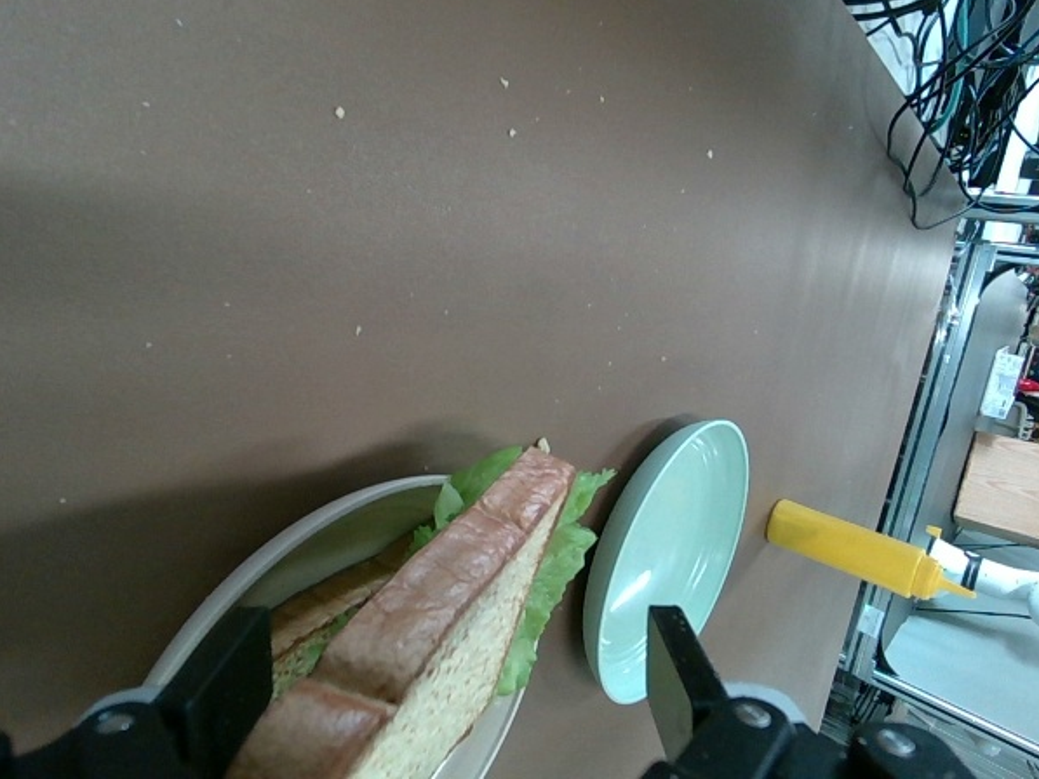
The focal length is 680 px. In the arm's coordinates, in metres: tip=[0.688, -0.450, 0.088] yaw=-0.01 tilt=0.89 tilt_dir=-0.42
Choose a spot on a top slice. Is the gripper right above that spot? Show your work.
Top slice: at (448, 625)
Where the gripper would land: (450, 616)
Offset right in the image ≈ -0.003 m
Offset up in the image ≈ 0.001 m
Image right, in the arm's axes = (cos(yaw), sin(yaw)) = (cos(-0.01), sin(-0.01)) = (1.000, -0.010)
Image up, in the arm's axes = (-sin(yaw), cos(yaw)) = (0.010, 1.000)
Move = offset right × image right + offset up × image up = -0.003 × (1.000, -0.010) + 0.001 × (0.010, 1.000) = (-0.003, 0.001) m
Target = tip + move = (0.688, -0.450) + (-0.003, 0.001) = (0.685, -0.449) m
Length of the move = √((-0.003)² + 0.001²) = 0.003 m
Lined up (within 0.02 m)? 0.003 < 0.02, so yes
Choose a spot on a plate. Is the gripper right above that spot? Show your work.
Plate: at (274, 560)
Where the gripper would land: (450, 616)
Offset right in the image ≈ -0.006 m
Offset up in the image ≈ -0.019 m (as if seen from straight overhead; perspective puts the point's pixel above the landing spot)
Image right, in the arm's axes = (cos(yaw), sin(yaw)) = (cos(-0.01), sin(-0.01)) = (1.000, -0.010)
Image up, in the arm's axes = (-sin(yaw), cos(yaw)) = (0.010, 1.000)
Move = offset right × image right + offset up × image up = -0.006 × (1.000, -0.010) + (-0.019) × (0.010, 1.000) = (-0.006, -0.019) m
Target = tip + move = (0.688, -0.450) + (-0.006, -0.019) = (0.682, -0.469) m
Length of the move = √((-0.006)² + (-0.019)²) = 0.01992 m
Lined up (within 0.02 m)? 0.01992 < 0.02, so yes
